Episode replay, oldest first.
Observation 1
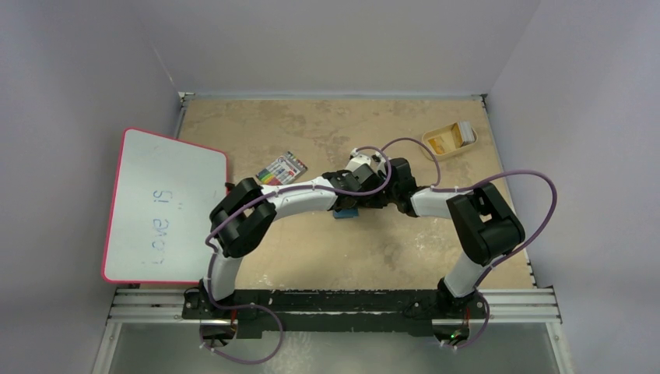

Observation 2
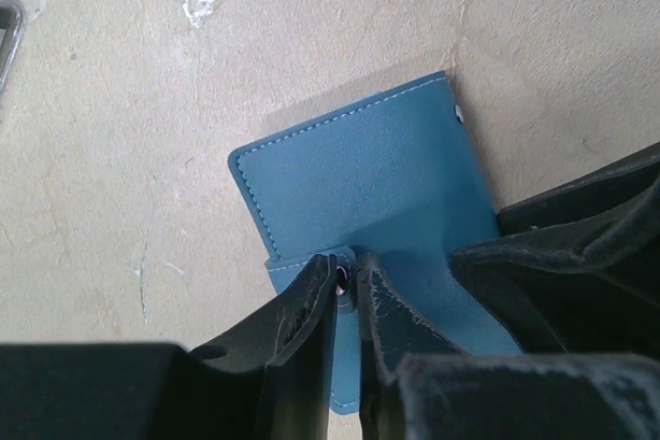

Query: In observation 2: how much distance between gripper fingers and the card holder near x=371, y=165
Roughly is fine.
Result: 3 cm
